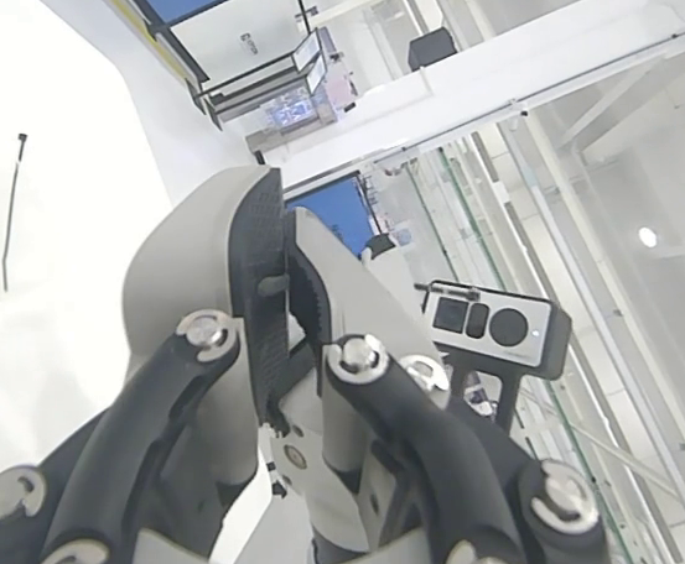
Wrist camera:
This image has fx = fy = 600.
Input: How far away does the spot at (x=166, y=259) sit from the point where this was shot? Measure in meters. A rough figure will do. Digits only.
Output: 0.1
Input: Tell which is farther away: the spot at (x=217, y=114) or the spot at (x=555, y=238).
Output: spot at (x=555, y=238)
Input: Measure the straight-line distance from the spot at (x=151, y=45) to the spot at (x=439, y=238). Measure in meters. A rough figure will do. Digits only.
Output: 3.2
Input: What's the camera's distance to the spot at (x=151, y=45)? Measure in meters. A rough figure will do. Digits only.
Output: 3.1
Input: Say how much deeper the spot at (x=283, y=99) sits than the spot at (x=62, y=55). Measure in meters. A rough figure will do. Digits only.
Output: 3.3
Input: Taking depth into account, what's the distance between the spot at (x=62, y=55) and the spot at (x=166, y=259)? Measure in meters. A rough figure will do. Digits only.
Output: 0.5
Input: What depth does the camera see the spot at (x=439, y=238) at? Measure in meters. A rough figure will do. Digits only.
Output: 5.3
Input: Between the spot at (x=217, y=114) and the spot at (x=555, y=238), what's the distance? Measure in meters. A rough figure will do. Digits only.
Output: 3.1
